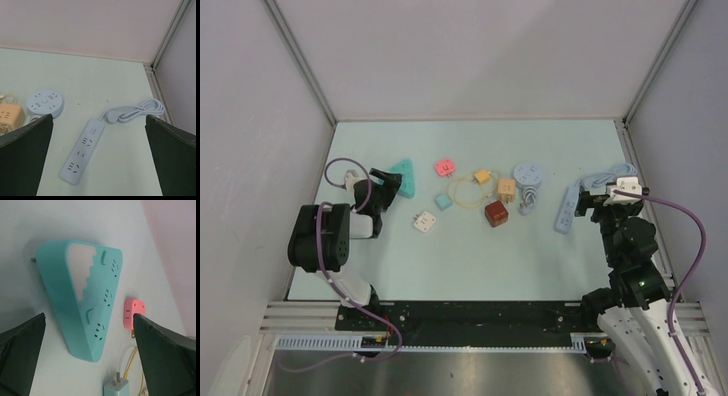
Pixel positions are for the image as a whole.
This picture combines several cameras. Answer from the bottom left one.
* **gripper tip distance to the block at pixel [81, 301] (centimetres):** 1.9
